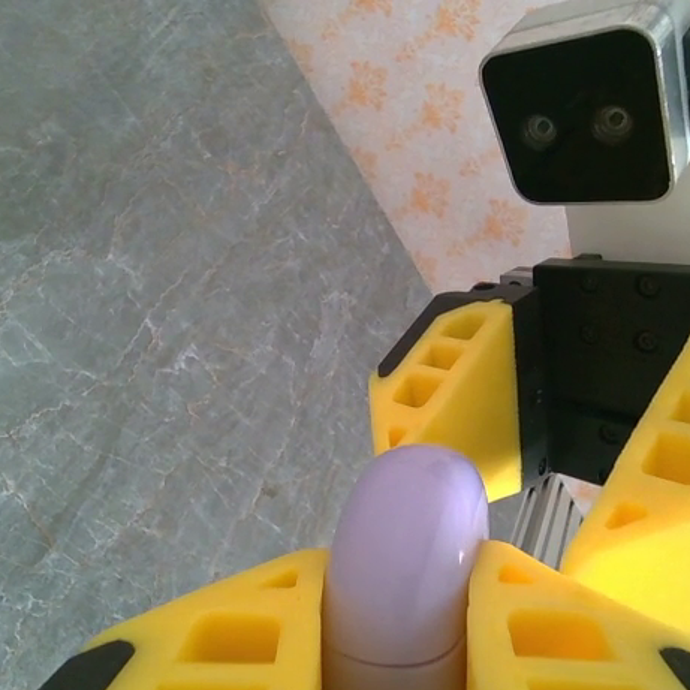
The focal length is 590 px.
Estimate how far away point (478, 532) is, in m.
0.084
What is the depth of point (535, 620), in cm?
7.0
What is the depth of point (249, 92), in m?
0.535
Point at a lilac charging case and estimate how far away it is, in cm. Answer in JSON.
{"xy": [406, 509], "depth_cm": 7.9}
